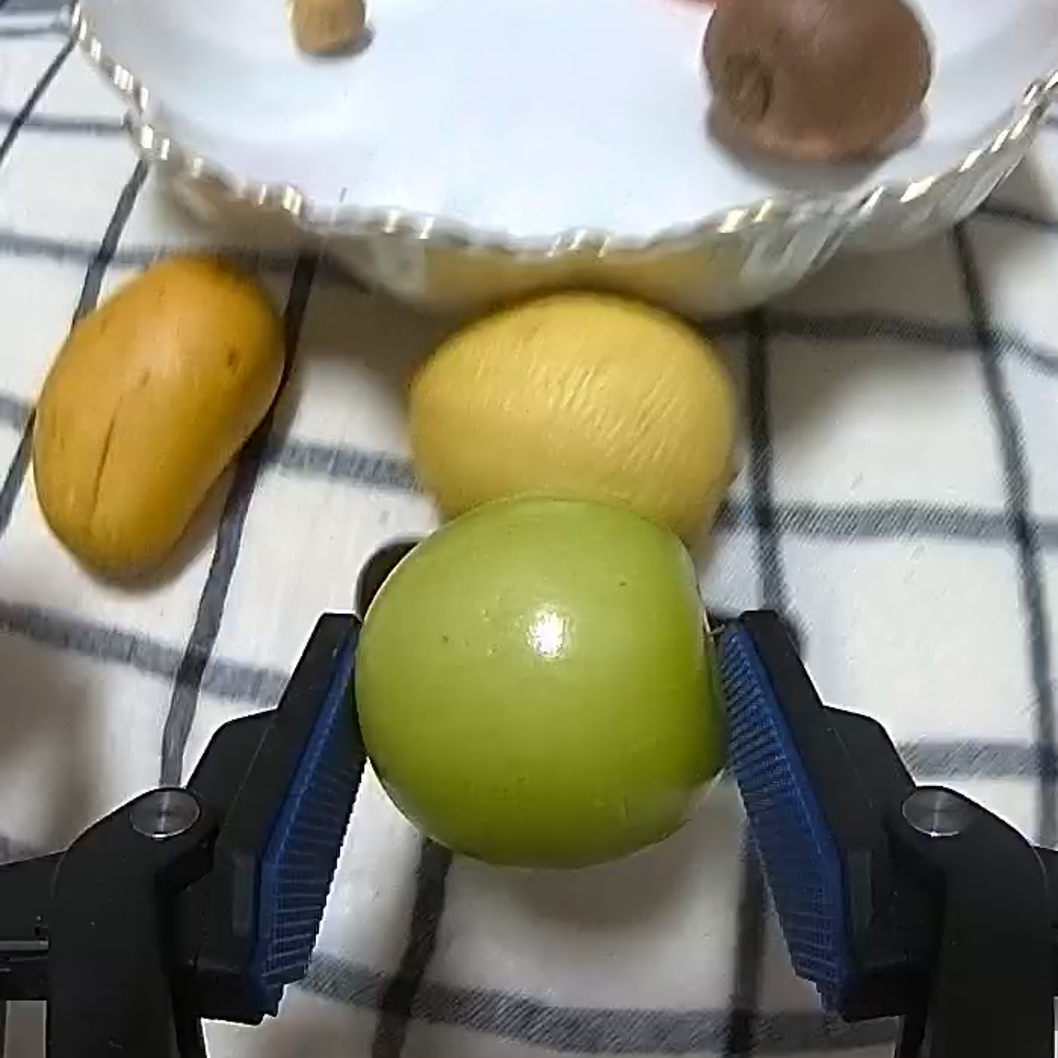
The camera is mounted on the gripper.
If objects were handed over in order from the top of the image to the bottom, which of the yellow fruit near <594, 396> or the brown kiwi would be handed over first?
The brown kiwi

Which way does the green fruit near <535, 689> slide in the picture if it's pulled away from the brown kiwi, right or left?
Left

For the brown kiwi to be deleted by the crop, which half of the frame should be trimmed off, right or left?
Right

